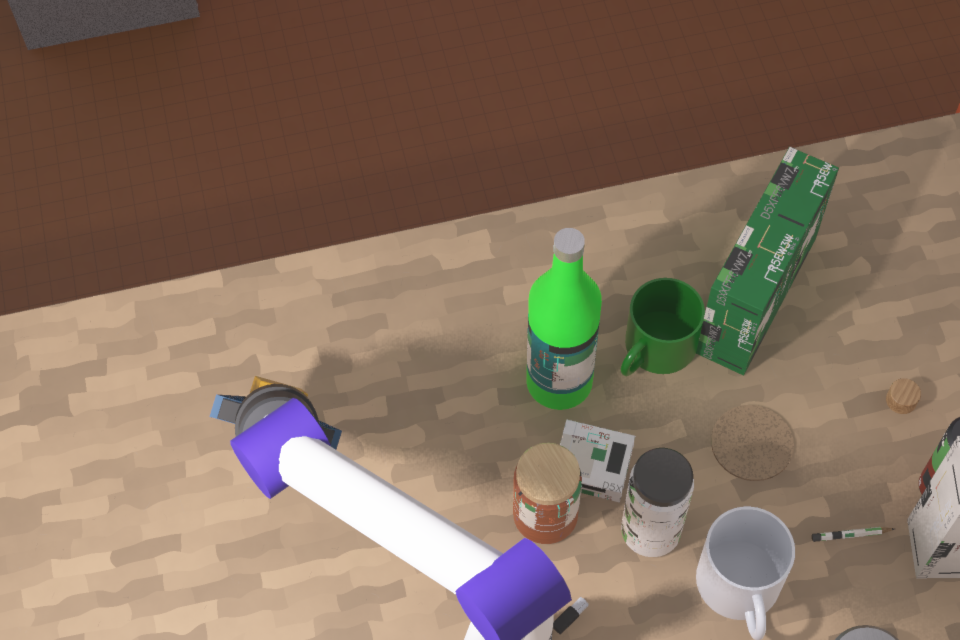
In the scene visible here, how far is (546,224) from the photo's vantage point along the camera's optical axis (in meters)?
1.897

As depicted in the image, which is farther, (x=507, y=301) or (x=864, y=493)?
(x=507, y=301)

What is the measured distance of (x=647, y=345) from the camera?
175.0cm

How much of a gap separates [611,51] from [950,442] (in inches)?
67.51

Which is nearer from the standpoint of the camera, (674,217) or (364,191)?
(674,217)

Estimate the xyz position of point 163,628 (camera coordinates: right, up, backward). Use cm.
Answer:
(-33.4, -32.6, -165.9)

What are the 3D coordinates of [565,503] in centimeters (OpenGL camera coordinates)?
(8.8, -18.8, -161.0)

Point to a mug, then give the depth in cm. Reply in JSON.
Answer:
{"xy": [663, 327], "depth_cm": 182.2}

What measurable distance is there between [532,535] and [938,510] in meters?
0.420

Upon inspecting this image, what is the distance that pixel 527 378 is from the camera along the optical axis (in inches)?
69.86

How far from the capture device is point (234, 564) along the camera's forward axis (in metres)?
1.692

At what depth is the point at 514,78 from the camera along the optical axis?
314.2 cm

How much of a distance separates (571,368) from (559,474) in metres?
0.136

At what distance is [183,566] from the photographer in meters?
1.692

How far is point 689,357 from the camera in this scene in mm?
1786

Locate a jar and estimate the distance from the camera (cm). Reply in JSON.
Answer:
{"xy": [657, 502], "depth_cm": 155.9}

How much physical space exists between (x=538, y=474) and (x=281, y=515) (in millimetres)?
304

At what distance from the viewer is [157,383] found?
1799mm

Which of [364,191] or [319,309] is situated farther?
[364,191]
